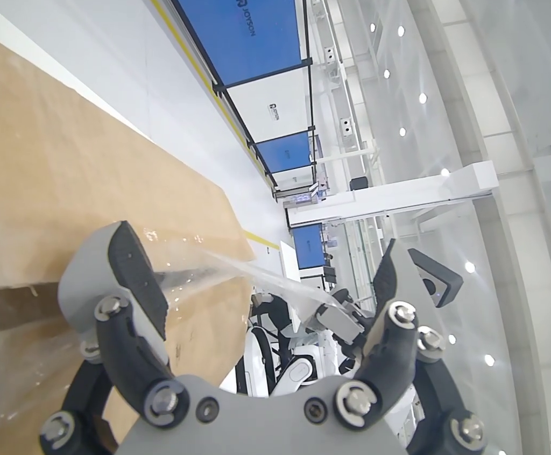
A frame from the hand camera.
1. I'd like the distance from the camera to the box at (74, 170). Use a full sentence.
The box at (74, 170) lies at roughly 12 cm from the camera.
2. Distance, the spot at pixel (376, 364) to the spot at pixel (492, 390)? Reply in plain English.
Straight-line distance, the spot at pixel (376, 364) to the spot at pixel (492, 390): 703 cm.
3. Taking depth into account, what's the distance between the box at (74, 170) and the spot at pixel (309, 183)? Use a full sentence.
The estimated distance from the spot at pixel (309, 183) to the box at (74, 170) is 621 cm.
4. What depth would a depth sensor at the camera report for the spot at pixel (249, 53)? Tell me briefly.
The spot at pixel (249, 53) sits 261 cm from the camera.
5. What depth would a depth sensor at the camera report for the spot at pixel (492, 390)? Use a full sentence.
Seen from the camera, the spot at pixel (492, 390) lies at a depth of 479 cm.
6. Which of the spot at pixel (252, 55) or the spot at pixel (496, 305) is the shorter distance from the camera? Use a full sentence.
When the spot at pixel (252, 55) and the spot at pixel (496, 305) are compared by distance to the camera, the closer is the spot at pixel (252, 55).
